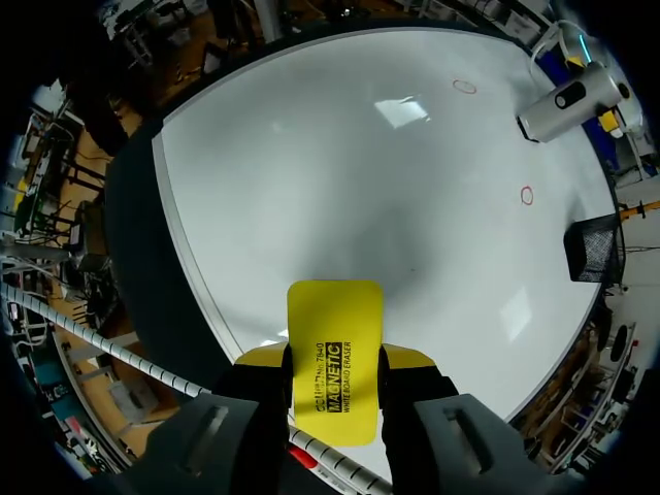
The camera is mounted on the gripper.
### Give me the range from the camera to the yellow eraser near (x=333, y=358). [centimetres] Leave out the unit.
10.3

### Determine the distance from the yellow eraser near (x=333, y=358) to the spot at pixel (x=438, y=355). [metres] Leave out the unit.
0.118

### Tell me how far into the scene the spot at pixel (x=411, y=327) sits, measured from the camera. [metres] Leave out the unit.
0.166

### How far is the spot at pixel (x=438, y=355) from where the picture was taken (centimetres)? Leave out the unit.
16.4

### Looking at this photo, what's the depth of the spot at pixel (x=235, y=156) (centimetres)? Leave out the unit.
17.5

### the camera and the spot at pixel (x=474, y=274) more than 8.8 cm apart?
Yes

